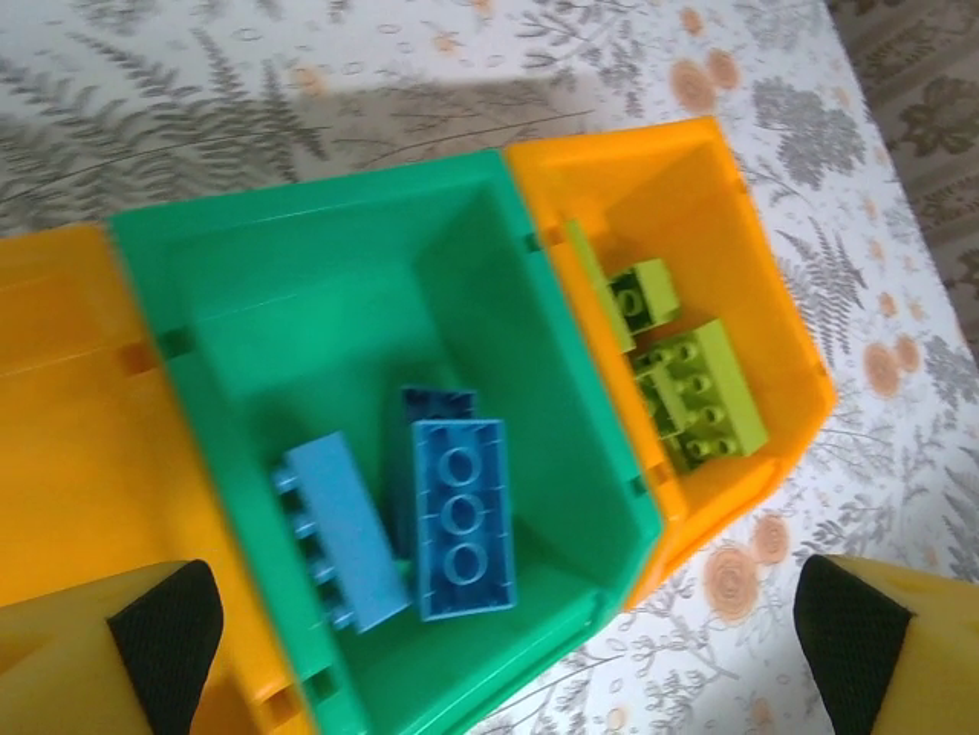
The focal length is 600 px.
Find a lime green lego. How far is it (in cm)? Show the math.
Pixel: (644, 291)
Edge pixels: (635, 267), (656, 325)
Size in the image = sqrt((656 - 635)^2 + (325 - 267)^2) = 62 px
Real size ≈ 2.9 cm
Distance = focal length * real size / size in the image = 600 * 2.9 / 62 = 28.1 cm
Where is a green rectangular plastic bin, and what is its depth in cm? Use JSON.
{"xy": [300, 299], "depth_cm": 23.6}
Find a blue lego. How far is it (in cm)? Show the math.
Pixel: (341, 539)
Edge pixels: (303, 444), (375, 625)
Size in the image = sqrt((375 - 303)^2 + (625 - 444)^2) = 195 px
Real size ≈ 6.3 cm
Distance = focal length * real size / size in the image = 600 * 6.3 / 195 = 19.4 cm
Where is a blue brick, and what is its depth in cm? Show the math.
Pixel: (464, 544)
Edge pixels: (454, 419), (467, 613)
Size in the image = sqrt((467 - 454)^2 + (613 - 419)^2) = 194 px
Real size ≈ 6.4 cm
Distance = focal length * real size / size in the image = 600 * 6.4 / 194 = 19.8 cm
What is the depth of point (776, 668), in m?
0.318
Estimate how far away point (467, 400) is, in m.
0.235
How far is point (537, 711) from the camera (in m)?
0.250
